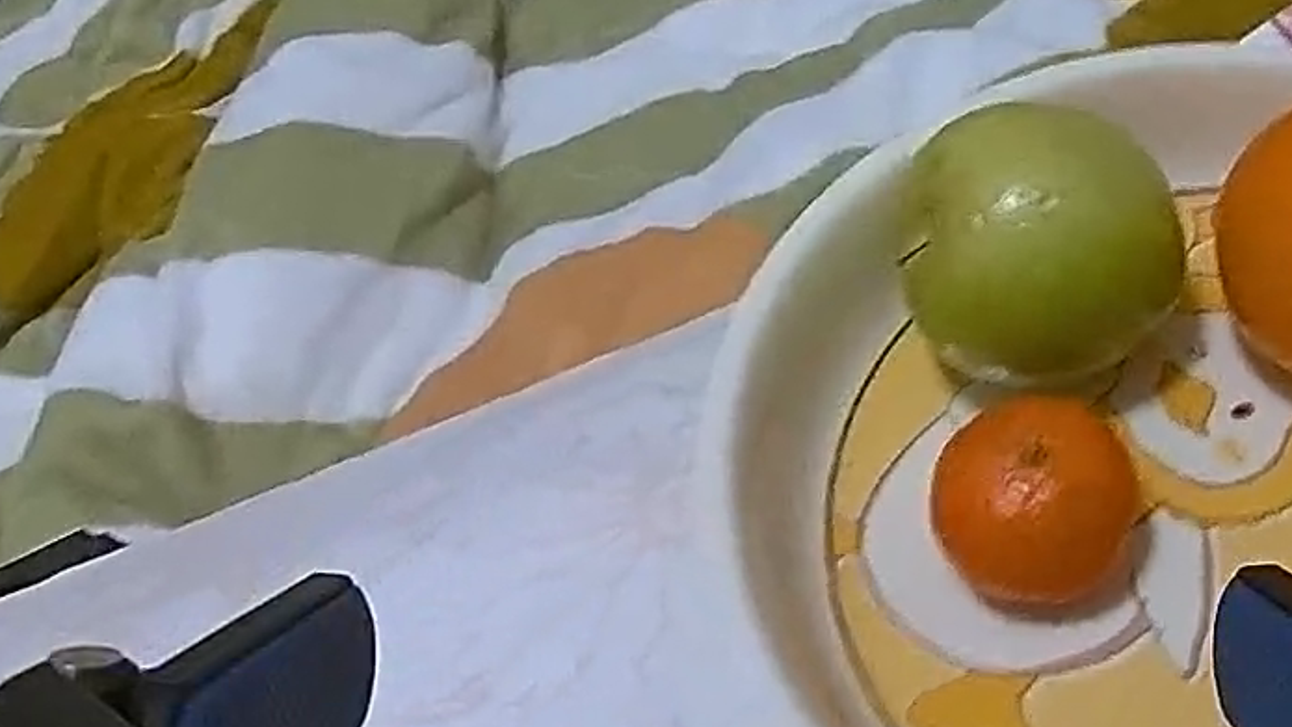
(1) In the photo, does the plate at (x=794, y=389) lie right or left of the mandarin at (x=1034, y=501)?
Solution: left
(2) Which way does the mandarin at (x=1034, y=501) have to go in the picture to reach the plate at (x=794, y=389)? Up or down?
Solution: up
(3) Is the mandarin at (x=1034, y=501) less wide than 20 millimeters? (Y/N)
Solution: N
